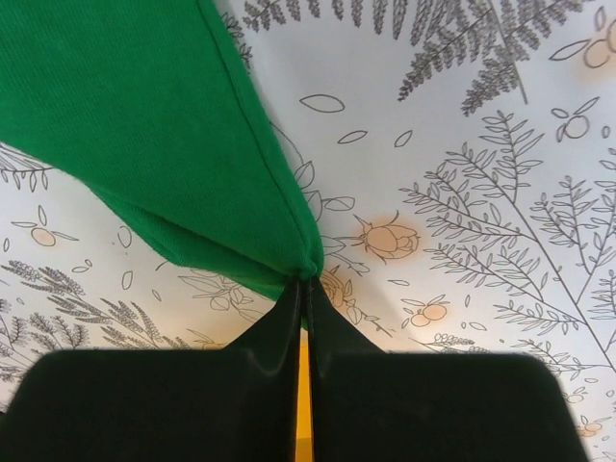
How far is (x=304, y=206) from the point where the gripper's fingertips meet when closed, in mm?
36

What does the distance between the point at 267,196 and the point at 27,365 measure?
0.185 meters

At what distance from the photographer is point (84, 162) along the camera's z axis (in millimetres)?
120

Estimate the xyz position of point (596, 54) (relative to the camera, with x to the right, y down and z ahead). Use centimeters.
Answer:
(7.3, -4.6, 9.5)

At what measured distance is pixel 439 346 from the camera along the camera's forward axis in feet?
0.570

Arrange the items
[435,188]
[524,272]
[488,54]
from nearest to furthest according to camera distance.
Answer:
[488,54] < [435,188] < [524,272]

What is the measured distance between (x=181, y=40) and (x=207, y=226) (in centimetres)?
5.9

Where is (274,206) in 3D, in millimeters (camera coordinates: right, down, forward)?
(-11, -10, 127)

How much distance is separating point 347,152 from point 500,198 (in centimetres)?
5.3

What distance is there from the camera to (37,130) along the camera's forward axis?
11.5cm

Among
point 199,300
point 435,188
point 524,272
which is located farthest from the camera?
point 199,300

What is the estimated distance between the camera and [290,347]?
0.265ft

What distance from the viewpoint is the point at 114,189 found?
126 mm

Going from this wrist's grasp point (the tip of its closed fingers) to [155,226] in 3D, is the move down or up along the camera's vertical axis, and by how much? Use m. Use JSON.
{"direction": "up", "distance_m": 0.022}

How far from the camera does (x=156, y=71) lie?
10.4cm

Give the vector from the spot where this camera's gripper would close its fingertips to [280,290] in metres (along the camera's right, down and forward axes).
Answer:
(-0.010, 0.003, 0.001)

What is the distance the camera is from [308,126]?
4.40 inches

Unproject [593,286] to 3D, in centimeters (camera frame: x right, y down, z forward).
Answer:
(11.0, 2.0, 14.5)

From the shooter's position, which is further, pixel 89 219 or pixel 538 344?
pixel 538 344

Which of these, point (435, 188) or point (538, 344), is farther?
point (538, 344)

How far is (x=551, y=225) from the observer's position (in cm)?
12.8

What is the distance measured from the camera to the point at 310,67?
0.333 ft

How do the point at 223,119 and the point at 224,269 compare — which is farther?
the point at 224,269

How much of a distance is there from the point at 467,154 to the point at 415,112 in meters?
0.022

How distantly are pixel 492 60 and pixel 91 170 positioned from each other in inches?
4.86

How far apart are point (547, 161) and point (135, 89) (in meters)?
0.124

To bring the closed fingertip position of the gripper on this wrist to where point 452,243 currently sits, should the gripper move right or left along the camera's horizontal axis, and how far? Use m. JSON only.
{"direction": "right", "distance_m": 0.053}
